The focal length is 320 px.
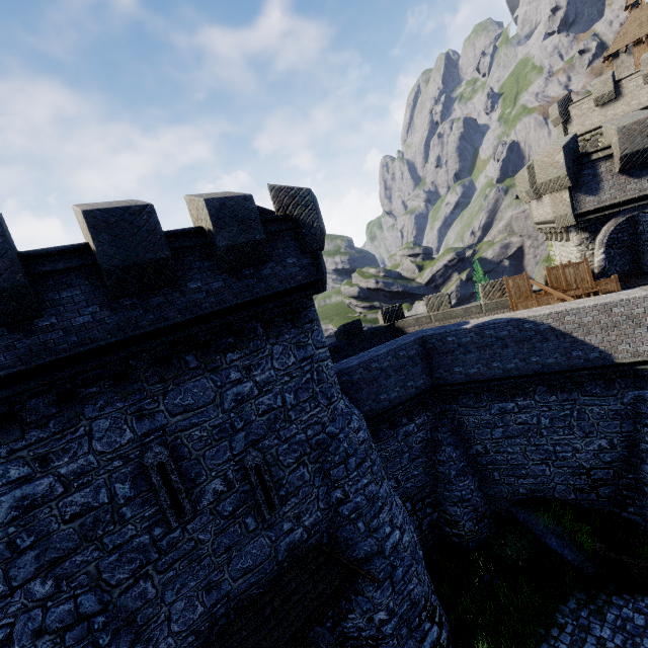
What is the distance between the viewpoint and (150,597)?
7.62 metres

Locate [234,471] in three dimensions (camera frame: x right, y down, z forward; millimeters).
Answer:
(-2478, 4074, 8961)

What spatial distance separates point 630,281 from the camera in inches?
687

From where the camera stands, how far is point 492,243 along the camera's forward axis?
7656cm

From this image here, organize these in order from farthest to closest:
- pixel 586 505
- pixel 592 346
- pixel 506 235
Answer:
pixel 506 235, pixel 586 505, pixel 592 346

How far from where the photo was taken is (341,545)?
10.8 metres

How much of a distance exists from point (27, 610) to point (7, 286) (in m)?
6.26

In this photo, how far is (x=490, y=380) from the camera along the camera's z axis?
48.0ft

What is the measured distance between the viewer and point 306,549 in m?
10.2

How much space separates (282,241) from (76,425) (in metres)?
6.77

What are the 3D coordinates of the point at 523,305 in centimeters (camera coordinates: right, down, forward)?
(1008, -94, 1633)

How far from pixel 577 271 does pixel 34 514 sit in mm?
21285

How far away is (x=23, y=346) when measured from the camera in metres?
6.18

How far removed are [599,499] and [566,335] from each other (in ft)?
26.6

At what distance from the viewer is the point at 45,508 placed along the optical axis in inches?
260

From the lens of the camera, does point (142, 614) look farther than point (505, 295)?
No

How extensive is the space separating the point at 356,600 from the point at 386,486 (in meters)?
3.62

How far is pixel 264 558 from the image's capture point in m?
9.36

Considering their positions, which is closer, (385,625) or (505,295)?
(385,625)

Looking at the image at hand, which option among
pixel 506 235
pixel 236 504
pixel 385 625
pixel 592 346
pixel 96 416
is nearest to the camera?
pixel 96 416

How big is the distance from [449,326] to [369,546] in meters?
9.53

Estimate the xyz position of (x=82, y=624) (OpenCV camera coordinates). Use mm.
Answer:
(-5008, 6225, 6719)

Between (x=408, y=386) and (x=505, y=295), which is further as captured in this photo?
(x=505, y=295)
